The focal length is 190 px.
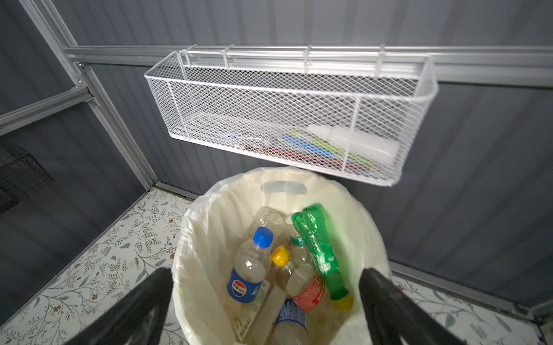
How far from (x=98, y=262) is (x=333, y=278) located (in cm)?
67.6

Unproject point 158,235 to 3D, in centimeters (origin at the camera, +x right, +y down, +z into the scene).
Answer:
(-34.7, 20.3, 62.7)

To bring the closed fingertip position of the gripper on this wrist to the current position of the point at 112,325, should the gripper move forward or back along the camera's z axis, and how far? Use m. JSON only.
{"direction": "back", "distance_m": 0.033}

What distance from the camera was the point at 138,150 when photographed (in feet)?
2.453

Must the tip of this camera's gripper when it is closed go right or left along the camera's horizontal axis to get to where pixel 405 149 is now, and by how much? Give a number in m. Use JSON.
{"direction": "right", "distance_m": 0.163}

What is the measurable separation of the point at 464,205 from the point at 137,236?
837 mm

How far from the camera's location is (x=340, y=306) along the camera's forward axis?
0.311m

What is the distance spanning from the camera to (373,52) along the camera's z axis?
0.255m

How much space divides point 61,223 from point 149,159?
30.8 cm

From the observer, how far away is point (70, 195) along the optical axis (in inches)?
24.07

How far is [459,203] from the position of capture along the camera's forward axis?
13.73 inches

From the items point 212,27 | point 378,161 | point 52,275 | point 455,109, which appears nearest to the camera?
point 378,161

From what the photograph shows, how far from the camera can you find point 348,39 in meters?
0.271

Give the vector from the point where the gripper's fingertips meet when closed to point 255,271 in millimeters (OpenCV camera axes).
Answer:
(-17, 108, 221)

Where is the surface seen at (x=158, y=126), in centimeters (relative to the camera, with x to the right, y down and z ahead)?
(-33.5, -12.0, 60.4)

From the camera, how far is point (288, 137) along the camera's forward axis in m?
0.319

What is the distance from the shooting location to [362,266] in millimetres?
246

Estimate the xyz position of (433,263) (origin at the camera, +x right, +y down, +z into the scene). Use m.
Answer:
(0.402, 0.214, 0.465)

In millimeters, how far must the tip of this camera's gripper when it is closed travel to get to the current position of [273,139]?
243

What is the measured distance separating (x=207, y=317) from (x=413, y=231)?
1.469 ft

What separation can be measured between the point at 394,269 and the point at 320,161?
0.420 m

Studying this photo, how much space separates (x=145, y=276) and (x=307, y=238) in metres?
0.484

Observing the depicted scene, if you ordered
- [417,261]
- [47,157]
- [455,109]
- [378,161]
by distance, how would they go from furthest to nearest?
[47,157]
[417,261]
[455,109]
[378,161]

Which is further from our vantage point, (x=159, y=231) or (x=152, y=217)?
(x=152, y=217)

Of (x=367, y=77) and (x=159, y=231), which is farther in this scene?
(x=159, y=231)

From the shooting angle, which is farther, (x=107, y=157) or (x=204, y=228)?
(x=107, y=157)

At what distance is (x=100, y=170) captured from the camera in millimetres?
674
